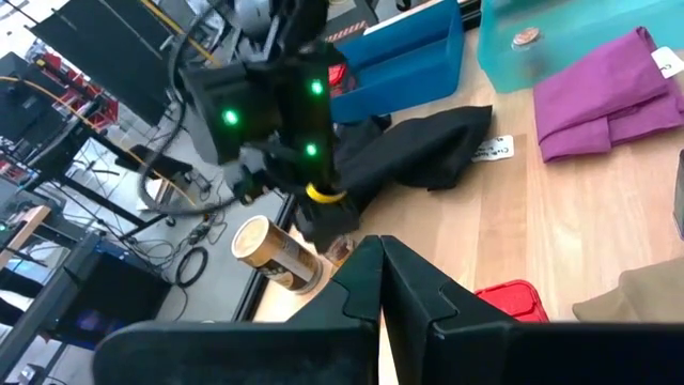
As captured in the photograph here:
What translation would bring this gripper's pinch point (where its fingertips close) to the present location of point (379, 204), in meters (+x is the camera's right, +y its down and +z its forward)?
(0.039, -0.007, 0.376)

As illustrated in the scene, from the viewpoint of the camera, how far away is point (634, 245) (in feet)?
0.951

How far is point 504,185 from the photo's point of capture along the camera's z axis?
393mm

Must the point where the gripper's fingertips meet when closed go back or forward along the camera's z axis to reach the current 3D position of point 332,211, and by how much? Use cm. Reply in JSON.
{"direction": "forward", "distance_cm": 21.1}

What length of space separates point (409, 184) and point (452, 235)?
10.1 centimetres

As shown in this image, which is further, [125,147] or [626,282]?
[125,147]

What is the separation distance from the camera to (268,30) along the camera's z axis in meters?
0.277

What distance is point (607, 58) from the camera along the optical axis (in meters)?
0.349

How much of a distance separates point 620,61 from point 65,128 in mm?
3138

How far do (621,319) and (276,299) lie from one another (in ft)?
1.277

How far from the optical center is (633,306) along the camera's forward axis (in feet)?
0.761

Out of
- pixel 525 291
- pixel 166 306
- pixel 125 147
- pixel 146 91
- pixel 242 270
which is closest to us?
pixel 525 291

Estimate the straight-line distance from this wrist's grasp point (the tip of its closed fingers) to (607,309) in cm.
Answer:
22.6

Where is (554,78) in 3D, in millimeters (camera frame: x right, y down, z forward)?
(249, -140, 409)

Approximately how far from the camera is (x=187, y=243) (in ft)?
8.426

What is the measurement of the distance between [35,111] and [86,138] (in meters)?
0.356

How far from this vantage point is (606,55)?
1.154ft

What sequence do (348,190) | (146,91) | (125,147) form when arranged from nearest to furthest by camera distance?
1. (348,190)
2. (125,147)
3. (146,91)

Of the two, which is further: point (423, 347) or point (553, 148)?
point (553, 148)

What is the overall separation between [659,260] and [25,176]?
137.29 inches

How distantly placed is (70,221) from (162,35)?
368.1cm

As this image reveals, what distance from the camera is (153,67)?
4.800 metres

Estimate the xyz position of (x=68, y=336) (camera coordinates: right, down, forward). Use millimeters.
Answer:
(-1523, 775, 1892)

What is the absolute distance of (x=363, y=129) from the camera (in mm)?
552

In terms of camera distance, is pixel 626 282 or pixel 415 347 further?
pixel 626 282

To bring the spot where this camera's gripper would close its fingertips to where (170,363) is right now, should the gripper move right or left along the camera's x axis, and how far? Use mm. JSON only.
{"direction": "left", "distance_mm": 28}

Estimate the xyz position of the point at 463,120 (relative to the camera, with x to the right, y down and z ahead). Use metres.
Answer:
(0.145, -0.093, 0.423)
